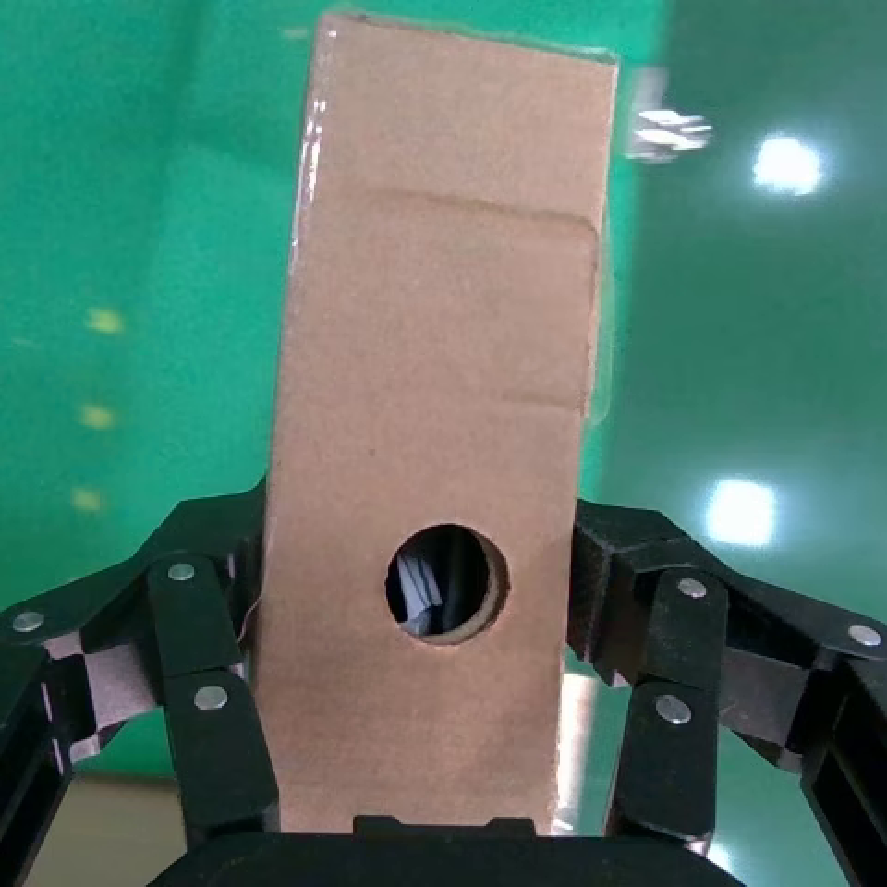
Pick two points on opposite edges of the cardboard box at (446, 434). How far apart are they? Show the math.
Actual span ~ 4.9 cm
Opposite edges: (276, 418), (579, 447)
Span in pixels = sqrt((579 - 276)**2 + (447 - 418)**2) = 304 px
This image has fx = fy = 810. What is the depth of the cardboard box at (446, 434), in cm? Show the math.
Depth = focal length * actual span / span in pixels = 810 * 4.9 / 304 = 13.1 cm
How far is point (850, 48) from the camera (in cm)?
65.5
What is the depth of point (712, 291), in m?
0.607
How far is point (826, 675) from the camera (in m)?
0.104
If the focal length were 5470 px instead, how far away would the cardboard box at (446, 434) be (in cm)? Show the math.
Depth = focal length * actual span / span in pixels = 5470 * 4.9 / 304 = 88.2 cm
